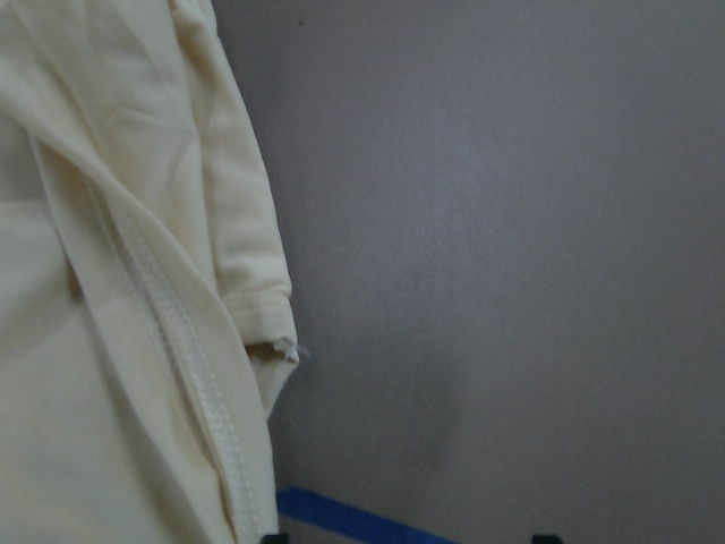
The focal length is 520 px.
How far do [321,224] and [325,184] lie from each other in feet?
0.062

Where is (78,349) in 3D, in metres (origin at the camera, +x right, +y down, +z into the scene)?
(-0.094, 0.026, 0.172)

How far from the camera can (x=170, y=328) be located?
0.173 metres

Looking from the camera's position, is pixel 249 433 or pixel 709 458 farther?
pixel 709 458

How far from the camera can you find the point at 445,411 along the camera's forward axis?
0.209m

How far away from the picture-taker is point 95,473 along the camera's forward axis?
164mm

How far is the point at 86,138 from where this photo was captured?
7.01 inches

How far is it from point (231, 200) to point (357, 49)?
0.328 feet

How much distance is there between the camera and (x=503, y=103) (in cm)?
26.1

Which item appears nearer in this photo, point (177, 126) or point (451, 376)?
point (177, 126)

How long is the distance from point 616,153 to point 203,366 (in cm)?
23.0

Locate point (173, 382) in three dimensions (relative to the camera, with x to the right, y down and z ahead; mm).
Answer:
(-62, 37, 172)

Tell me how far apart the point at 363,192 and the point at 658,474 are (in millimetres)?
178

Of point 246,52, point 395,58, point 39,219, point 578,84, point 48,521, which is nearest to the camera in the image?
point 48,521

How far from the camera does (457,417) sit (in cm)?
21.0

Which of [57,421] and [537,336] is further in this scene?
[537,336]

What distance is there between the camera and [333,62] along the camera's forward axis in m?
0.240

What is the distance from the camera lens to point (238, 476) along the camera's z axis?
0.168 meters

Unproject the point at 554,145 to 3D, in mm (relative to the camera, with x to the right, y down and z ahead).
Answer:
(96, -63, 263)

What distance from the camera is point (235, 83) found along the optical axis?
21.4 centimetres

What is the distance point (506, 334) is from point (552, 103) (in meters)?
0.127

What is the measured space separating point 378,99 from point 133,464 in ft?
0.586

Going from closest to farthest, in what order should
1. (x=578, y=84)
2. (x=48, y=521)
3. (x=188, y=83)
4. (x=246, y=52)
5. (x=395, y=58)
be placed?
(x=48, y=521) → (x=188, y=83) → (x=246, y=52) → (x=395, y=58) → (x=578, y=84)
